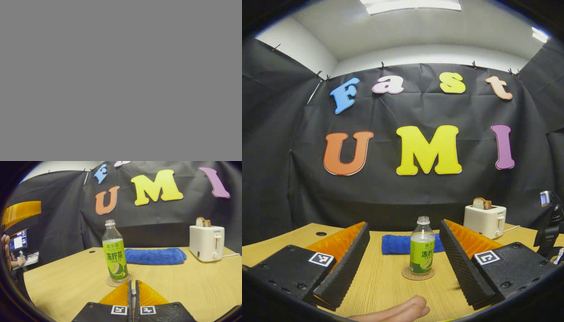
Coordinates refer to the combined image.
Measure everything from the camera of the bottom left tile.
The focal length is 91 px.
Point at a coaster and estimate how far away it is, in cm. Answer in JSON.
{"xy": [111, 283], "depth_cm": 25.3}
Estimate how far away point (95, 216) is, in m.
0.790
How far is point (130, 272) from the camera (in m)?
0.323
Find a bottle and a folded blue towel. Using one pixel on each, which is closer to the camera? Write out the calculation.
Bottle: pixel (114, 254), depth ~ 23.8 cm
Folded blue towel: pixel (155, 256), depth ~ 42.3 cm
Comparison: 23.8 < 42.3
Answer: bottle
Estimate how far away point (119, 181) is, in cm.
64.2
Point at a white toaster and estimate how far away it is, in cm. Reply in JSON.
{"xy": [207, 243], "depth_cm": 26.8}
